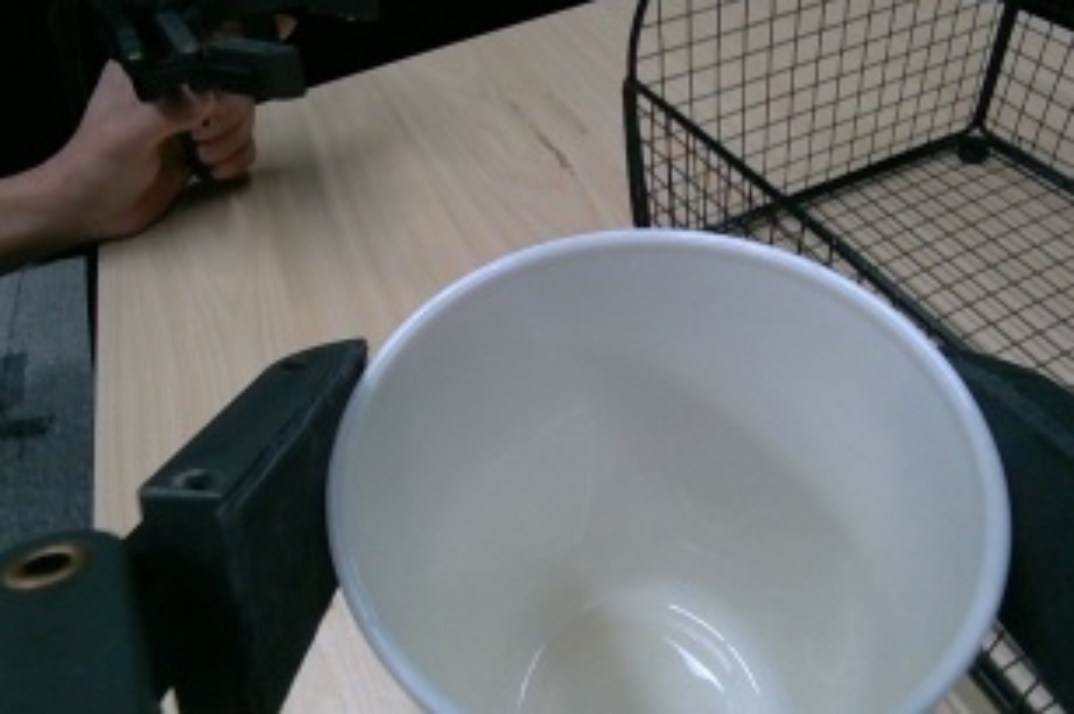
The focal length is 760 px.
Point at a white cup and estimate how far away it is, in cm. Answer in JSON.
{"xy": [669, 488], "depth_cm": 10.9}
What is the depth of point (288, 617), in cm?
6.8
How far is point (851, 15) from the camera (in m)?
0.52
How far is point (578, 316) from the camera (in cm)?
9.4
